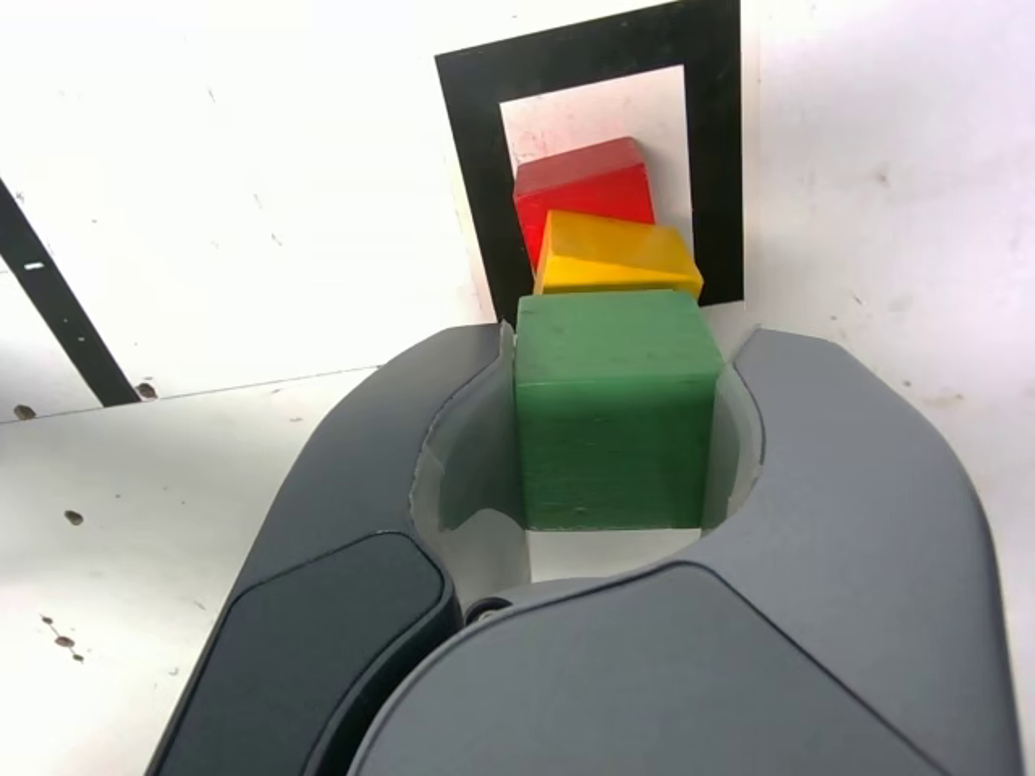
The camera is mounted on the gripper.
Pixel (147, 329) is 0.0 centimeters above the work surface.
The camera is 23.2 centimeters above the work surface.
